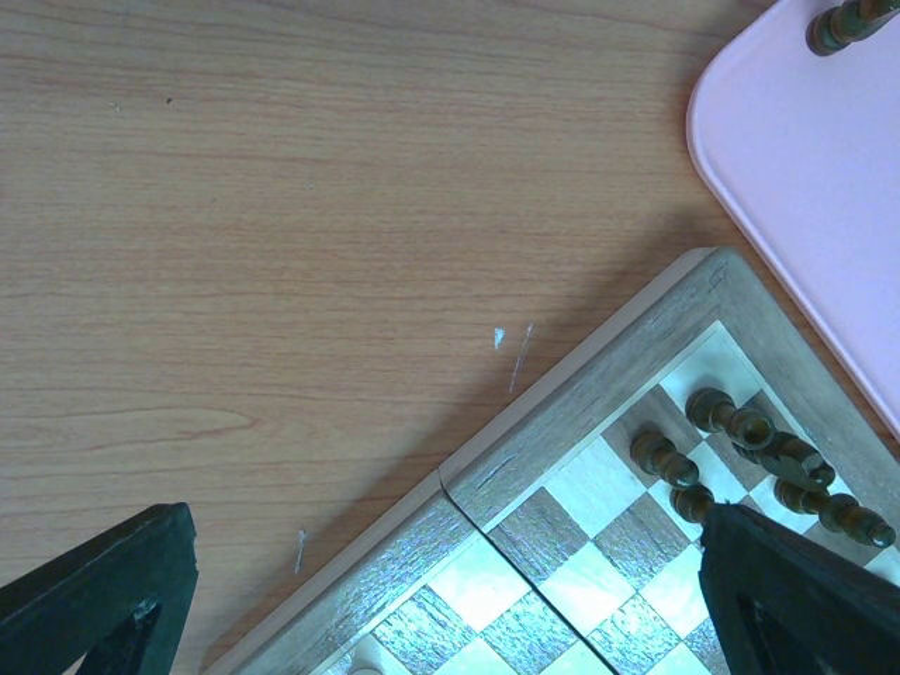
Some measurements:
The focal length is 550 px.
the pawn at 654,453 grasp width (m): 0.013
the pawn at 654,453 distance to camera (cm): 20.1
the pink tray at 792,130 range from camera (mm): 224
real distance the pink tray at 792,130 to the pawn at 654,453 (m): 0.146
